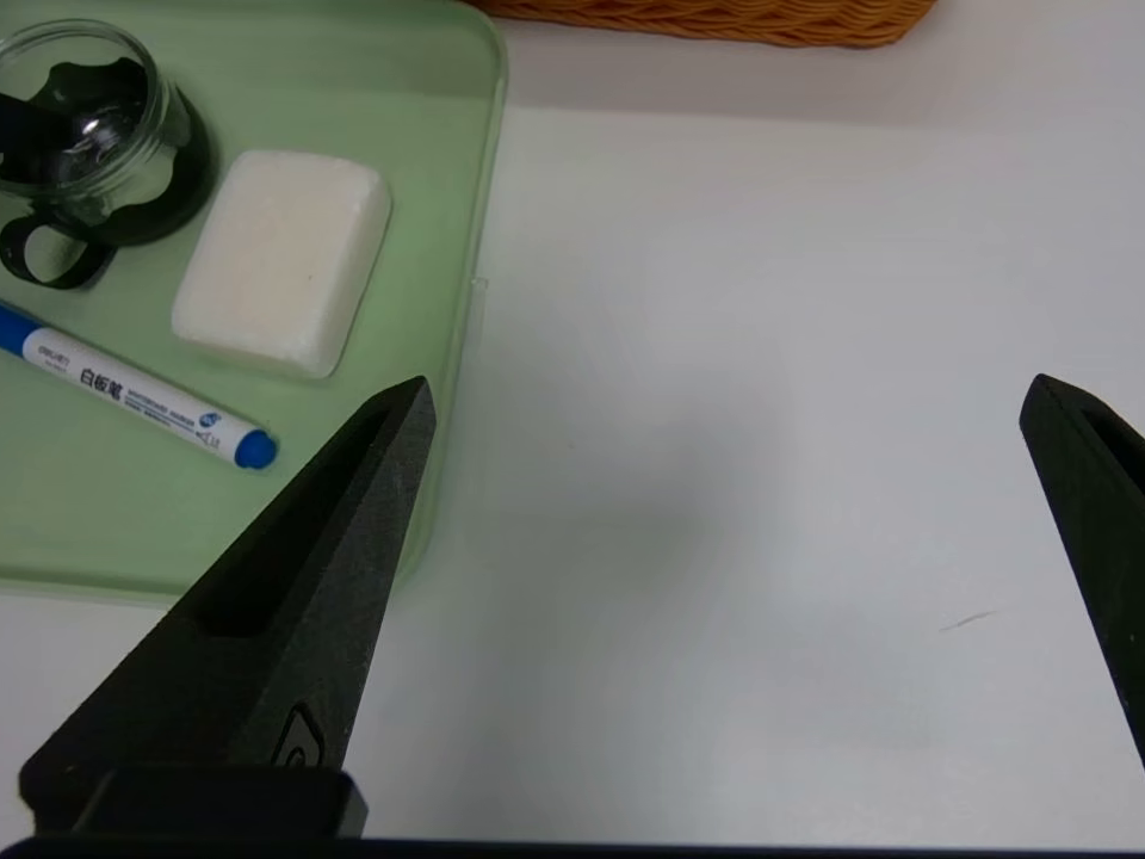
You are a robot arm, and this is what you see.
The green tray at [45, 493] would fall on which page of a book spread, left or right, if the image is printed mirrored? right
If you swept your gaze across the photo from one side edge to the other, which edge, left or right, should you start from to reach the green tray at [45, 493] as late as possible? right
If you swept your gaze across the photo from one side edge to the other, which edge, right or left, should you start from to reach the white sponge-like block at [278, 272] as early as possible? left
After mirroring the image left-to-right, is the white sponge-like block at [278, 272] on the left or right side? right
